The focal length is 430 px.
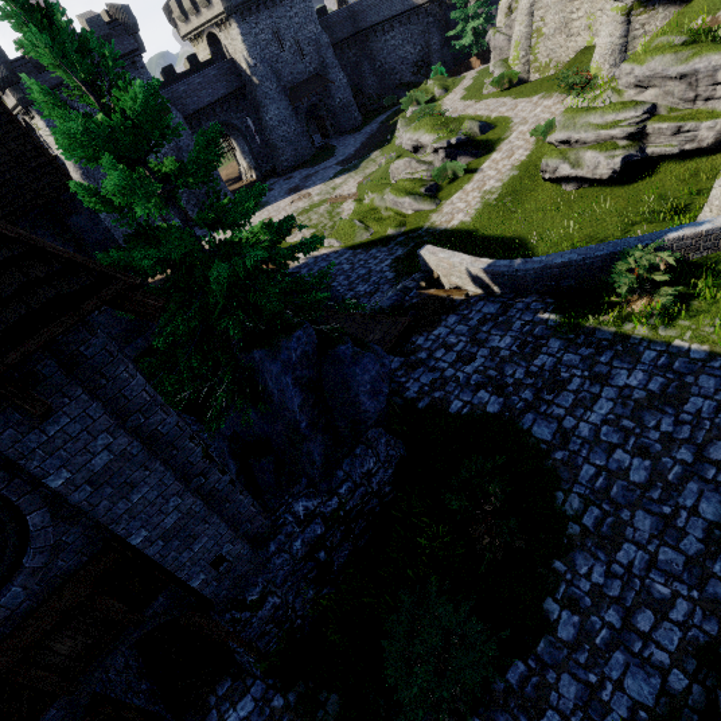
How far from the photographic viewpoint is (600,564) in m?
7.53

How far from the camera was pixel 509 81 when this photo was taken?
2951 centimetres

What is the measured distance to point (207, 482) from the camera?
6.64 m

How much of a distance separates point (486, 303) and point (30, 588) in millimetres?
10954

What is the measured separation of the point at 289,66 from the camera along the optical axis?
4448 centimetres

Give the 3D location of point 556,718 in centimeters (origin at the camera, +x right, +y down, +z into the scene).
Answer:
(303, 558, 685)

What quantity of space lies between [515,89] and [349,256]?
18.2 meters

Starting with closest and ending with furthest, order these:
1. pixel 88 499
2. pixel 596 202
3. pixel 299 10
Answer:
pixel 88 499 → pixel 596 202 → pixel 299 10

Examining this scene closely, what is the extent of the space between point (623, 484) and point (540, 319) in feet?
14.0

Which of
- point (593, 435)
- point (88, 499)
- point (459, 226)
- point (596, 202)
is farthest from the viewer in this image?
point (459, 226)

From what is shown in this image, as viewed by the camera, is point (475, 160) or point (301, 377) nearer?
point (301, 377)

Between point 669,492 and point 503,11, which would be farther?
point 503,11

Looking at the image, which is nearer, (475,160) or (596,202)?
(596,202)

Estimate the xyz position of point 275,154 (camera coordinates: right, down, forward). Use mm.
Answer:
(-9676, -23170, 47883)

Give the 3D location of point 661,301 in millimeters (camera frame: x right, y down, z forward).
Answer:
(6412, -1255, 9523)

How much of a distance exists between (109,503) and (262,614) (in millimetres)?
3789

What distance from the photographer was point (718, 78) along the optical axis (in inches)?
577

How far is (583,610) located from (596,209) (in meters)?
13.3

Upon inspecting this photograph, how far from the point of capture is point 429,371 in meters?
10.6

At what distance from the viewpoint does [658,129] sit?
16.2 meters

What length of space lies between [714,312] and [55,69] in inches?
513

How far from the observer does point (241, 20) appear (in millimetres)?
39956

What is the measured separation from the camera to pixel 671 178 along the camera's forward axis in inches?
656
